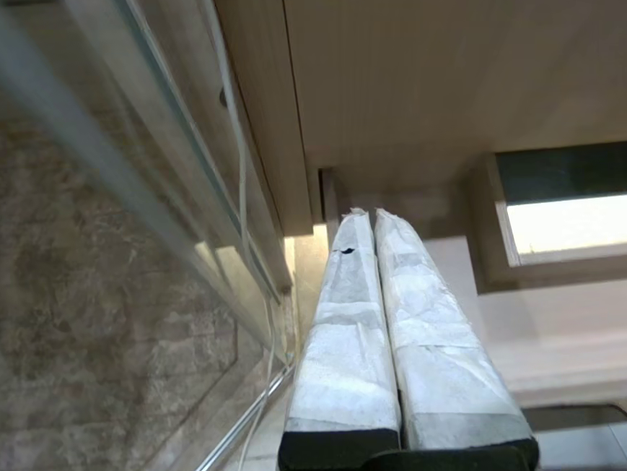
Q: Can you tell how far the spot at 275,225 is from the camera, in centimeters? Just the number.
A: 71.6
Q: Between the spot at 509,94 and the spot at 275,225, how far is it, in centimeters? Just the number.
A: 36.9
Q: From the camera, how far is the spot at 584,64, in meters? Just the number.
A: 0.476
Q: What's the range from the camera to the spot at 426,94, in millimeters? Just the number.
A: 505
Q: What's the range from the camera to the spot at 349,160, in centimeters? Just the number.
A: 63.7
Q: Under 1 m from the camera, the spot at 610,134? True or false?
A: True.
